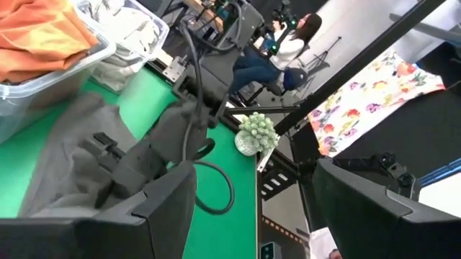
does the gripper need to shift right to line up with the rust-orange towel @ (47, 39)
Nope.
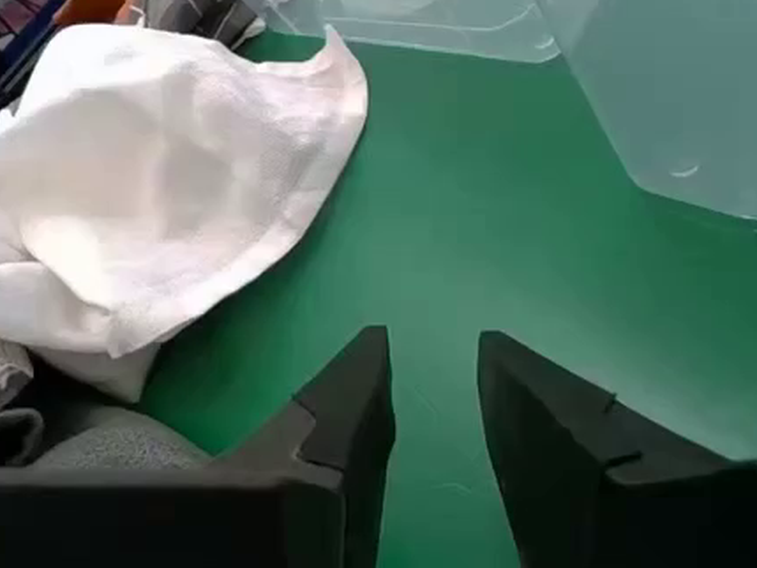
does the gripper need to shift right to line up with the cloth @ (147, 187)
Nope.
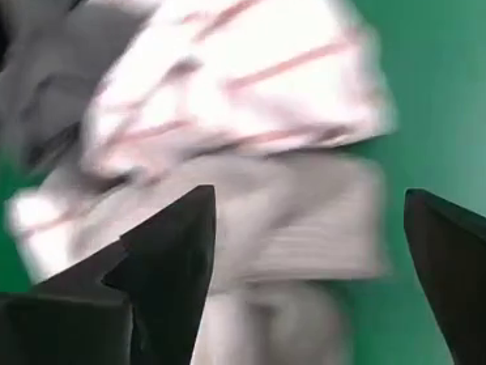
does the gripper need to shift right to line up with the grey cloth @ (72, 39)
Nope.
